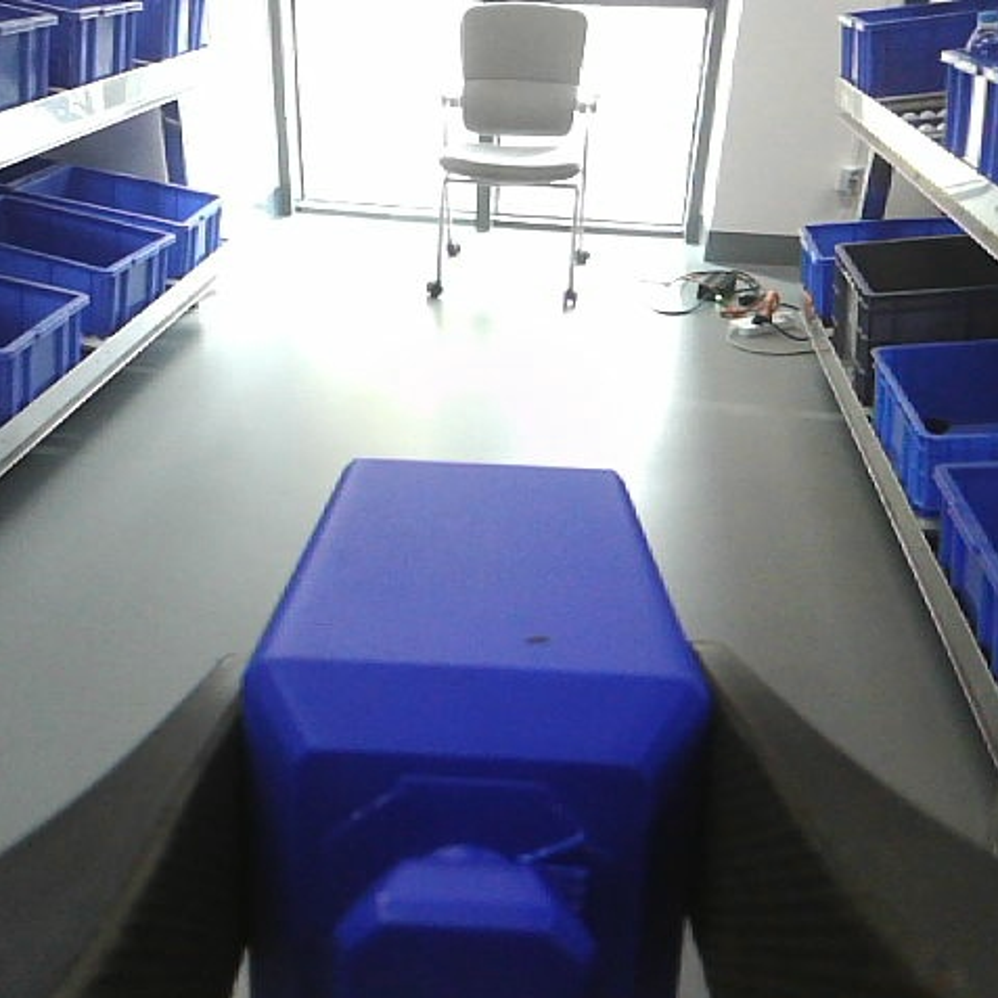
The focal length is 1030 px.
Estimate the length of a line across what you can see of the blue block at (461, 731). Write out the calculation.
Actual span ≈ 4.4 cm
Opposite edges: (245, 731), (708, 731)
Apparent span = 708 − 245 = 463 px
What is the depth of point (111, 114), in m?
2.329
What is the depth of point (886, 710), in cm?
163.3
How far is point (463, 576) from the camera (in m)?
0.119
